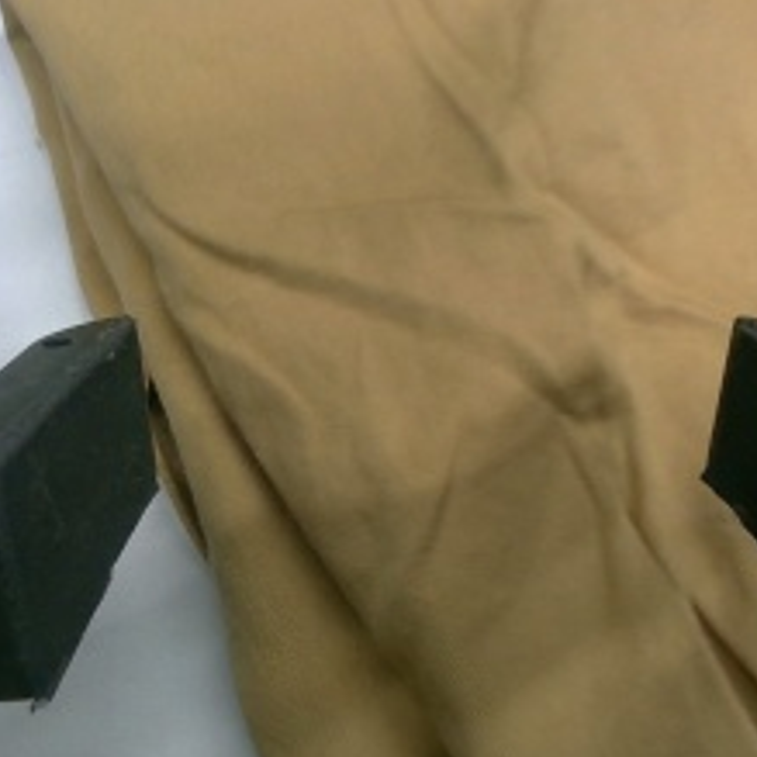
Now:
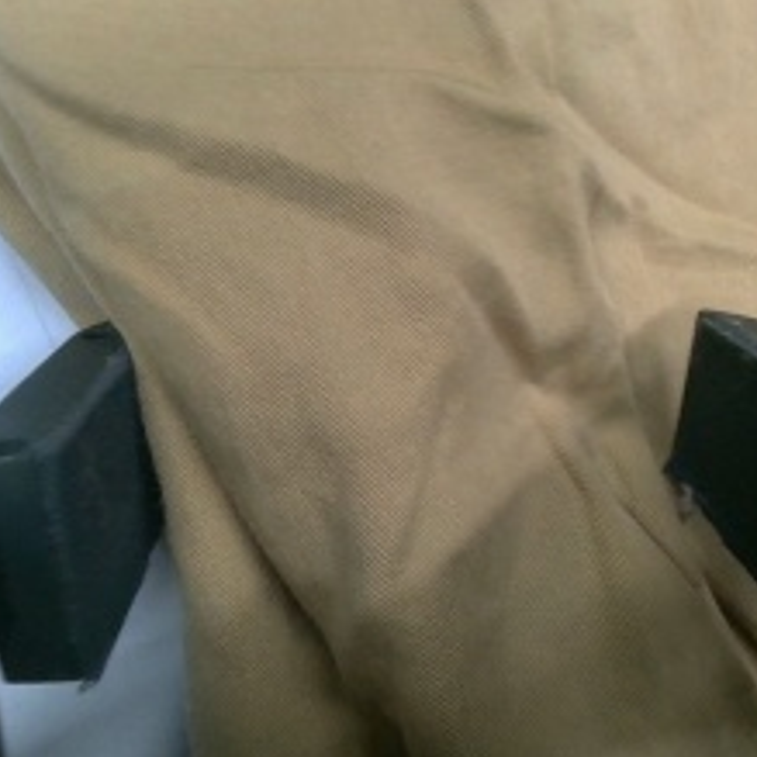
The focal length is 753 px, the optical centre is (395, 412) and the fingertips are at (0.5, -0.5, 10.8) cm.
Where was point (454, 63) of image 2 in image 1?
[467, 184]
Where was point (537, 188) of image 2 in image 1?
[532, 269]
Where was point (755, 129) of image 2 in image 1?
[707, 224]
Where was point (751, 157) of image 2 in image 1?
[704, 245]
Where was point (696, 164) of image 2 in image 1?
[663, 247]
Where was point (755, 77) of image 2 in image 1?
[708, 184]
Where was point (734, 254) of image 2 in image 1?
[692, 317]
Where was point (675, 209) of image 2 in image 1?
[648, 279]
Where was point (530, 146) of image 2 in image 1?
[526, 236]
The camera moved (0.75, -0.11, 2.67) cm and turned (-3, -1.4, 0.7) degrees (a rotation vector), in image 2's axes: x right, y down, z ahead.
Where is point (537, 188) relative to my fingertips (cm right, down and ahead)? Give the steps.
In image 1: (532, 269)
Lens distortion: small
Without the rotation = (532, 269) rotated by (3, 1.4, -0.7) degrees = (551, 225)
Shift in y = 225 - 188 = 37 px
Pixels from centre = 225 - 412 = -187 px
Depth = (focal length * move down - pixels from centre * move ahead) / shift = (753 * (-0.11) - (-187) * 2.67) / 37 = (-82.83 - (-499.29)) / 37 = 416.46 / 37 = 11.3 cm
Right of the camera = (x - centre x) * depth / focal length = (537 - 395) * 11.3 / 753 = 2.1 cm
Down from the camera = (y - centre y) * depth / focal length = (188 - 412) * 11.3 / 753 = -3.4 cm
Offset = (right, down, depth) - fingertips = (2.1, -3.4, 11.3) - (0.5, -0.5, 10.8) = (1.6, -2.9, 0.5) cm
Between the fingers? no
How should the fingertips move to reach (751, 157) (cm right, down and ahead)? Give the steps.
In image 1: (704, 245)
Lens distortion: small
Without the rotation = (704, 245) rotated by (3, 1.4, -0.7) degrees = (728, 197)
Shift in y = 197 - 157 = 40 px
Pixels from centre = 197 - 412 = -215 px
Depth = (focal length * move down - pixels from centre * move ahead) / shift = (753 * (-0.11) - (-215) * 2.67) / 40 = (-82.83 - (-574.05)) / 40 = 491.22 / 40 = 12.3 cm
Right of the camera = (x - centre x) * depth / focal length = (751 - 395) * 12.3 / 753 = 5.8 cm
Down from the camera = (y - centre y) * depth / focal length = (157 - 412) * 12.3 / 753 = -4.2 cm
Offset = (right, down, depth) - fingertips = (5.8, -4.2, 12.3) - (0.5, -0.5, 10.8) = (5.3, -3.7, 1.5) cm
Between the fingers? no
